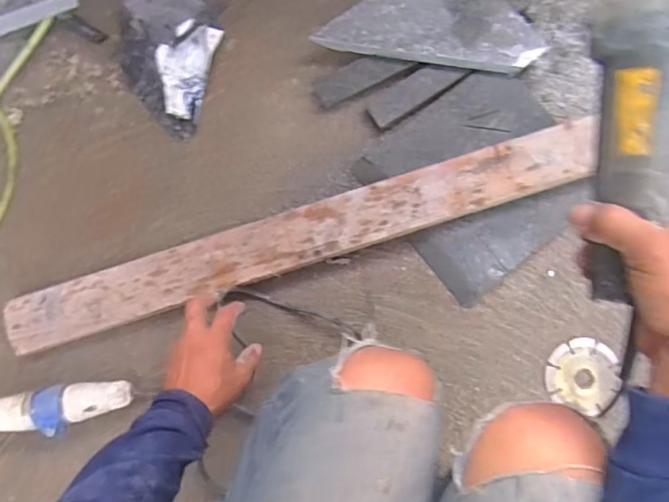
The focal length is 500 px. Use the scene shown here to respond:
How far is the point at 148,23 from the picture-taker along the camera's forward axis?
2.658ft

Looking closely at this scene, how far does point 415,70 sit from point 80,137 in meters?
0.520

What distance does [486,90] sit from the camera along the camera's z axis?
2.404ft

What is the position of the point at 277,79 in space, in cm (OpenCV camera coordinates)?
(-8.7, -26.7, 78.4)

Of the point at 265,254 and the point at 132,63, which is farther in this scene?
the point at 132,63

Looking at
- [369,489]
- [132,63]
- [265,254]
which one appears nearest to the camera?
[369,489]

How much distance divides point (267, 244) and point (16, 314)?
36.1 cm

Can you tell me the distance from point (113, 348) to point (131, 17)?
508mm

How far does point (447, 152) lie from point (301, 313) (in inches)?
12.53

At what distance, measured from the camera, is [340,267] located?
0.717 metres

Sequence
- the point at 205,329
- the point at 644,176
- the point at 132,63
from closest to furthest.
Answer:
the point at 644,176
the point at 205,329
the point at 132,63

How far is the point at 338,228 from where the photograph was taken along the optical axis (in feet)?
2.274

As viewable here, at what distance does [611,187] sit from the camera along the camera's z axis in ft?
1.103

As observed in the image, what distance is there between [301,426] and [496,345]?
1.192ft

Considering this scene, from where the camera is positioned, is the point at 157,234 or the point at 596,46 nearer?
the point at 596,46

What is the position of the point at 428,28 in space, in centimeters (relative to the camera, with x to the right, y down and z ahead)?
(14.3, -33.4, 73.9)

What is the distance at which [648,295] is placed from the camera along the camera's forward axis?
0.313 m

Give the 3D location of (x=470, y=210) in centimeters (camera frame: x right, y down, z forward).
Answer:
(18.8, -5.6, 67.3)

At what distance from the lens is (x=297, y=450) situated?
15.94 inches

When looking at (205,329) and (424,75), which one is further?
(424,75)

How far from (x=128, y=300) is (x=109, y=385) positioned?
11.3 cm

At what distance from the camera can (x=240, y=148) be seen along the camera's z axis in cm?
77.3

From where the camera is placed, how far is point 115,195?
76.4cm
